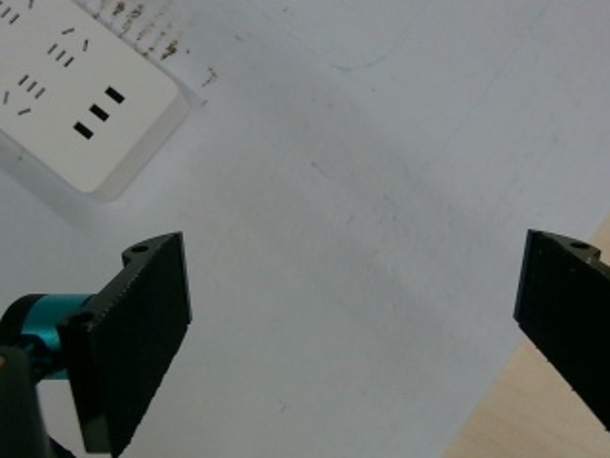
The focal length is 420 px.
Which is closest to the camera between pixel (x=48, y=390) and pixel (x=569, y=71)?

pixel (x=48, y=390)

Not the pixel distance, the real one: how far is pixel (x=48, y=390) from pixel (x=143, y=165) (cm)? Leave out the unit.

15.1

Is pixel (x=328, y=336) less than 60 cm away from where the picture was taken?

yes

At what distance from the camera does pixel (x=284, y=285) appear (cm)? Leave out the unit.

26.8

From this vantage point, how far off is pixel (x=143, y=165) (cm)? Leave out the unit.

26.7

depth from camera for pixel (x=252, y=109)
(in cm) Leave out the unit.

27.8

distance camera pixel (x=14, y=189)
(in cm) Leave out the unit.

26.2

